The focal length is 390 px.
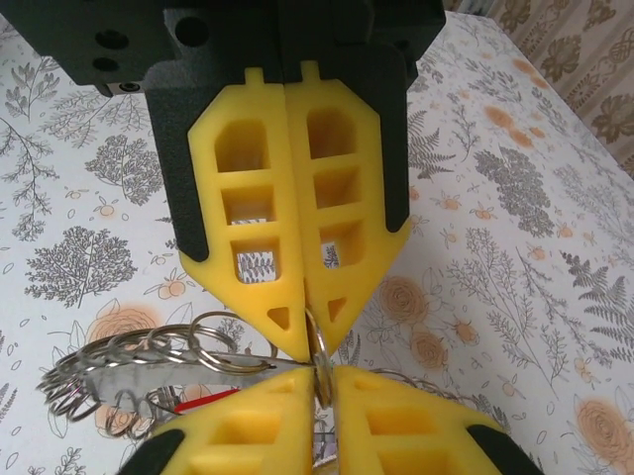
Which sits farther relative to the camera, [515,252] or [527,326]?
[515,252]

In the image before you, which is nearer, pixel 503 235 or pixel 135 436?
pixel 135 436

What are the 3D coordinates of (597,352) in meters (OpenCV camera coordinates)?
(0.232, 0.097, 0.320)

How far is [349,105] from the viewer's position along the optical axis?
81 mm

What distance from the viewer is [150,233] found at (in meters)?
0.277

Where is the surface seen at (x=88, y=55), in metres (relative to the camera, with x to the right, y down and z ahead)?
(-0.053, -0.041, 0.087)

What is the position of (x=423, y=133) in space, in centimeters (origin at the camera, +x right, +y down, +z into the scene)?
(11.6, -11.7, 43.3)

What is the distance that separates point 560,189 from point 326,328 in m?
0.449

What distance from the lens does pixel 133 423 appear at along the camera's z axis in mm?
210

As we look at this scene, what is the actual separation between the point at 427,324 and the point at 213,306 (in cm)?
15.8

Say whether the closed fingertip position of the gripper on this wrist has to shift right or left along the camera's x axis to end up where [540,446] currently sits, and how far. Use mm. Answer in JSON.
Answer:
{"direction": "right", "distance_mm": 149}

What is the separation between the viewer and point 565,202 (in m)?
0.428

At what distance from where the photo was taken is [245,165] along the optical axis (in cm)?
9.2

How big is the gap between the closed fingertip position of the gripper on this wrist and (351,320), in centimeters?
1.7

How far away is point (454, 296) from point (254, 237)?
0.268 m

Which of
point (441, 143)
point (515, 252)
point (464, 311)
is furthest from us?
point (441, 143)

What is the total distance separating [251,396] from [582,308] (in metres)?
0.369

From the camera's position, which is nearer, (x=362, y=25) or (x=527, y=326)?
(x=362, y=25)

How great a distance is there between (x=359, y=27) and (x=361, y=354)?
0.226m

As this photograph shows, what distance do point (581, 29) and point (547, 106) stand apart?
0.490ft

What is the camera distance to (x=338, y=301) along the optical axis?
9.4 centimetres

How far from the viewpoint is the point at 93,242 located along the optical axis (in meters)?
0.262

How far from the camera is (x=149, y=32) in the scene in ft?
0.270

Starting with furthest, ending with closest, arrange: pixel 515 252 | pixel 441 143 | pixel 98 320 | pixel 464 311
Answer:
pixel 441 143
pixel 515 252
pixel 464 311
pixel 98 320

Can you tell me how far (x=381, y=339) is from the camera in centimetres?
27.7

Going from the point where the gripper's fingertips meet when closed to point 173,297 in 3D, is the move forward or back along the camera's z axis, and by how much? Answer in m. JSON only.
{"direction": "forward", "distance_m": 0.162}

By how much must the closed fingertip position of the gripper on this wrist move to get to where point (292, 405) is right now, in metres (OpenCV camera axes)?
(-0.006, -0.005, -0.022)
